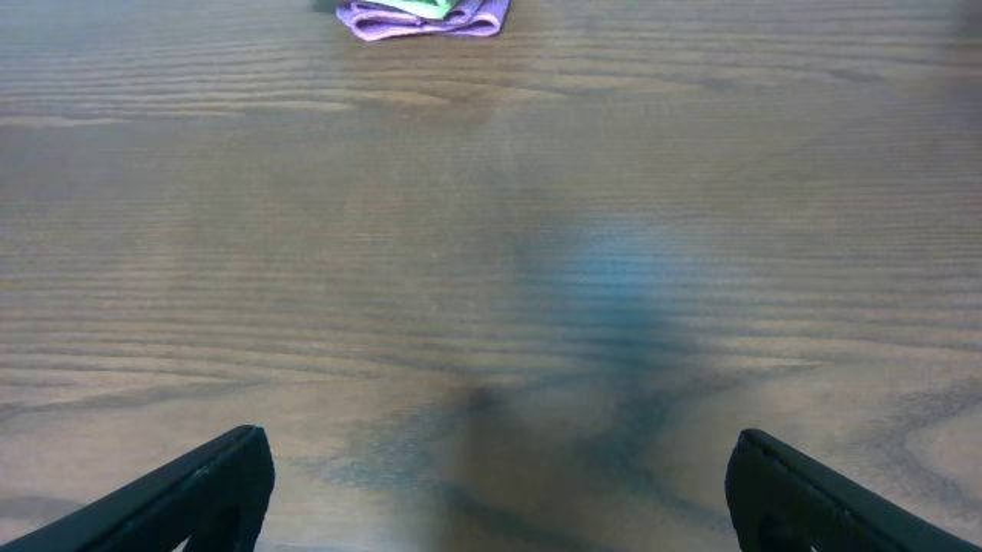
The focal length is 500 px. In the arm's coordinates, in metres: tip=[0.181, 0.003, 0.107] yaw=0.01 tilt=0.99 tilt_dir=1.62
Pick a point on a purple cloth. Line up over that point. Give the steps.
Purple cloth: at (376, 22)
Going straight down, the gripper lands at: (509, 514)
Offset right in the picture ~ -0.088 m
Offset up in the picture ~ 0.307 m
Picture right, in the arm's axes = (cos(yaw), sin(yaw)) = (cos(0.01), sin(0.01)) = (1.000, 0.010)
Picture up, in the arm's axes = (-sin(yaw), cos(yaw)) = (-0.010, 1.000)
Move = offset right * picture right + offset up * picture up = -0.088 * (1.000, 0.010) + 0.307 * (-0.010, 1.000) = (-0.091, 0.306) m
New position = tip + move = (0.181, 0.003) + (-0.091, 0.306) = (0.090, 0.309) m
Distance to move = sqrt((-0.091)**2 + 0.306**2) = 0.319 m
Lined up to begin with (within 0.02 m)? 0.319 >= 0.02, so no
